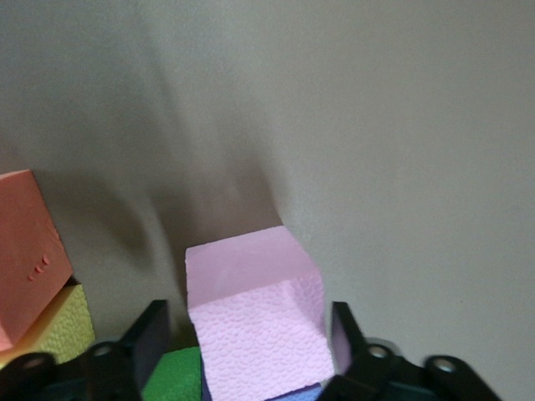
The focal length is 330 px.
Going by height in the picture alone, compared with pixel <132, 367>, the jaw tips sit higher.
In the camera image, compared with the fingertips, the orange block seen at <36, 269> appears higher.
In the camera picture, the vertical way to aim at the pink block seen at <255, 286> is up.
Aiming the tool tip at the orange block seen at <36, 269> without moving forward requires 3.7 inches left and 1.4 inches up.
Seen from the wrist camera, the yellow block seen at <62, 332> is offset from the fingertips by 3.4 inches left.
